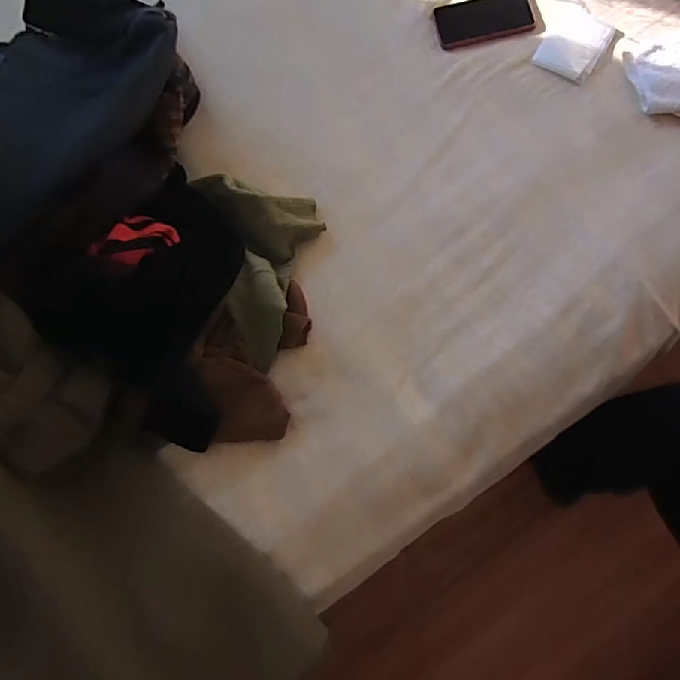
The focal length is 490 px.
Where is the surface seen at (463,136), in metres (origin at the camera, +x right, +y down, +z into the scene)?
(0.196, -0.320, 0.716)

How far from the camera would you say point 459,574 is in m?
1.132

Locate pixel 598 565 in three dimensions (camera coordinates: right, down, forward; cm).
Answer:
(55.1, 47.1, 99.7)

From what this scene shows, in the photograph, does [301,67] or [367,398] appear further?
[301,67]

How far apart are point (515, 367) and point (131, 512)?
1.710 feet

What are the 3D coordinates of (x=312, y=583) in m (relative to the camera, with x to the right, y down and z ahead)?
(-0.025, 0.306, 0.668)

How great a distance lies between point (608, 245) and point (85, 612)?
0.811 meters

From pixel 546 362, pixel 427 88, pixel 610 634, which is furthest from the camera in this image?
pixel 610 634

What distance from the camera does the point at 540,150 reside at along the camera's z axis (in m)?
0.689

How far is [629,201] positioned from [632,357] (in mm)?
229

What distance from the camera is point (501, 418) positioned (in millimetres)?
637

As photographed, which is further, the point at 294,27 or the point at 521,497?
the point at 521,497

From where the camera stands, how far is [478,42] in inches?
29.08

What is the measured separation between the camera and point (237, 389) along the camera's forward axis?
0.674 meters

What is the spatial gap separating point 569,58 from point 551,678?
3.942 ft

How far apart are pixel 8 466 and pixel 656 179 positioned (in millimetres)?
918

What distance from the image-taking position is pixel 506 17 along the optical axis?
730 mm

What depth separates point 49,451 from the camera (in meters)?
0.657

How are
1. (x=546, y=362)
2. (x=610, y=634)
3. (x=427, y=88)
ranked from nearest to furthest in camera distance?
(x=546, y=362) < (x=427, y=88) < (x=610, y=634)

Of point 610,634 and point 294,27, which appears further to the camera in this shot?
point 610,634

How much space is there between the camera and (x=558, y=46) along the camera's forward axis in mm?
701

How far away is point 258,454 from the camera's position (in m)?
0.692

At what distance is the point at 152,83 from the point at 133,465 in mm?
499
